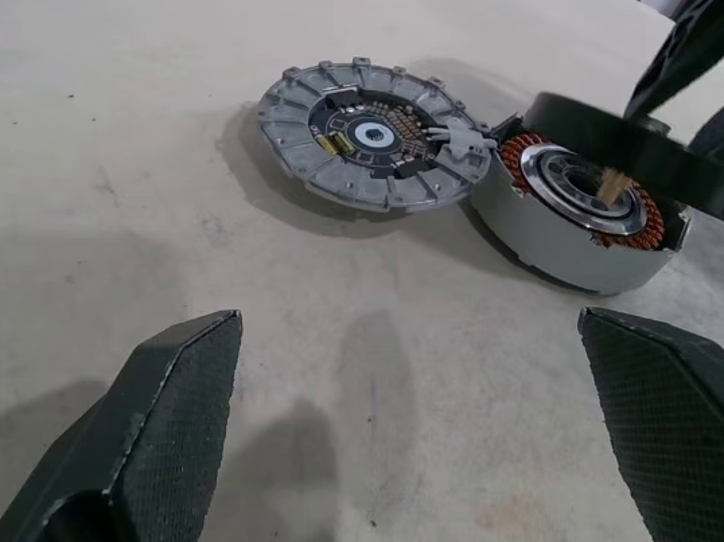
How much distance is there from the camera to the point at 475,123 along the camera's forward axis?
19.3 cm

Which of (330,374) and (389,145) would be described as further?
(389,145)

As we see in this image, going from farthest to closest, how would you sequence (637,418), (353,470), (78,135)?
1. (78,135)
2. (353,470)
3. (637,418)

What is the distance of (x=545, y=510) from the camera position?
0.116 m

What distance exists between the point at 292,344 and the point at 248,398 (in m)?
0.020

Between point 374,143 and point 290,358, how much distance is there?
0.085 metres

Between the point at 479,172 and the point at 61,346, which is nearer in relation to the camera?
the point at 61,346

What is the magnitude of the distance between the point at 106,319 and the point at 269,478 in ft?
0.163

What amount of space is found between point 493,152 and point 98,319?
130 millimetres

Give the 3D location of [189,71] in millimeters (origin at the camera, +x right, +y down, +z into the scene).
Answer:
(-60, -69, 187)

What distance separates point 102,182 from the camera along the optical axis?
5.58 inches

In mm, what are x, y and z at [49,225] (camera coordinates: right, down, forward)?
(-75, -11, 127)

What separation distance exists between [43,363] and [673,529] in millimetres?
110

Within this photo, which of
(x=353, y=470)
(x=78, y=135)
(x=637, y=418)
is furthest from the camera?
(x=78, y=135)

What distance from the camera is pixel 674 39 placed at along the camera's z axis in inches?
6.58

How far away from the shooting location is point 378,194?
15.6 centimetres

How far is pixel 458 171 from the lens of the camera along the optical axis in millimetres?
172

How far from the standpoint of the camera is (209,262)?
0.134 meters

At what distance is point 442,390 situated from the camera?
130mm

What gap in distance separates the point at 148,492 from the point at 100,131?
125 mm

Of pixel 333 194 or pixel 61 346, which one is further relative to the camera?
pixel 333 194

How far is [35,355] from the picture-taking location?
0.104 metres

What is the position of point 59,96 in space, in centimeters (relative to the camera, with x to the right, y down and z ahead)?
(-8.9, -5.2, 15.8)
